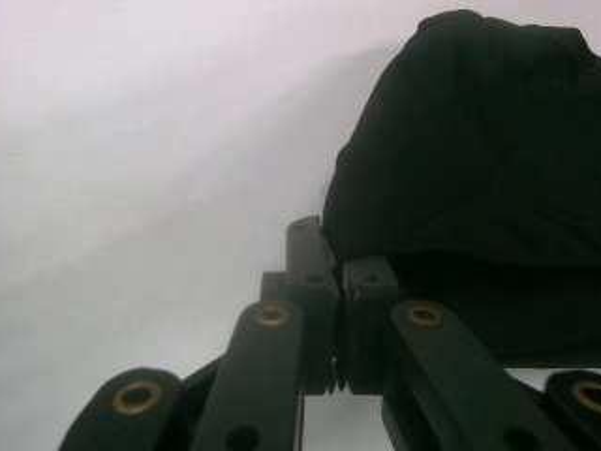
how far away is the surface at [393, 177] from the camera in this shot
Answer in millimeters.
131 mm.
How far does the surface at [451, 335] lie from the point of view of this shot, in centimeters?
6.7 cm.
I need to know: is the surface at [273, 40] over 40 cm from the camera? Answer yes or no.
No.
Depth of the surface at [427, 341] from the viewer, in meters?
0.066 m.
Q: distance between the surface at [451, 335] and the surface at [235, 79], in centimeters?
17.0 cm.
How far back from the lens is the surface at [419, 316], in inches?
2.9 in.
